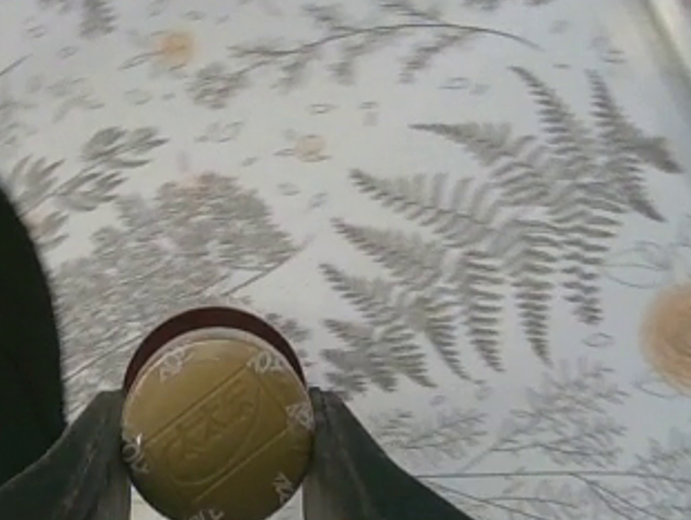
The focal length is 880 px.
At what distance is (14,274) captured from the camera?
12.75 inches

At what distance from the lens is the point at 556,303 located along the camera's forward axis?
33.7 centimetres

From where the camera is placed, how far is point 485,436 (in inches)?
13.13

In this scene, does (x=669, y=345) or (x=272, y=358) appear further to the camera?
(x=669, y=345)

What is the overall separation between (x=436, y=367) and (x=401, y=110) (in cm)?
9.8

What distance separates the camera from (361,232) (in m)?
0.337

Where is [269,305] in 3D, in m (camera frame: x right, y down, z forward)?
(-0.029, 0.017, 0.334)

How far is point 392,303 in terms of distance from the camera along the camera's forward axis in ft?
1.100

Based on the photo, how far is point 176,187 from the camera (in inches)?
13.21

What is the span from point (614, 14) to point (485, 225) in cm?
9.3

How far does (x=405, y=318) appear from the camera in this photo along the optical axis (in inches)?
13.20

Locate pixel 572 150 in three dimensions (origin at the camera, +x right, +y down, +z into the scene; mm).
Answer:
(83, -41, 341)

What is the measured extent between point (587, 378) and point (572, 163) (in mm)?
80

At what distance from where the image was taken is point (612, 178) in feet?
1.118

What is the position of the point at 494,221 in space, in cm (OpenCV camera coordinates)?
(5.5, -1.4, 33.8)

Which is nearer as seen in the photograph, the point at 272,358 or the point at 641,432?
the point at 272,358

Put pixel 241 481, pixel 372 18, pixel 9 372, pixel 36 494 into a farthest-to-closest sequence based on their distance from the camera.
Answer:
pixel 372 18 → pixel 9 372 → pixel 241 481 → pixel 36 494

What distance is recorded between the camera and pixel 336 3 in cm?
34.2

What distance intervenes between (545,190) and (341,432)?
238mm

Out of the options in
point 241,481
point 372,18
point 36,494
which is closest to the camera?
point 36,494

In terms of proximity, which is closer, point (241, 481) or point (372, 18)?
point (241, 481)

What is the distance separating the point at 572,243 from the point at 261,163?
12.0 centimetres

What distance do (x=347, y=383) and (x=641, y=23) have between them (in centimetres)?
17.9
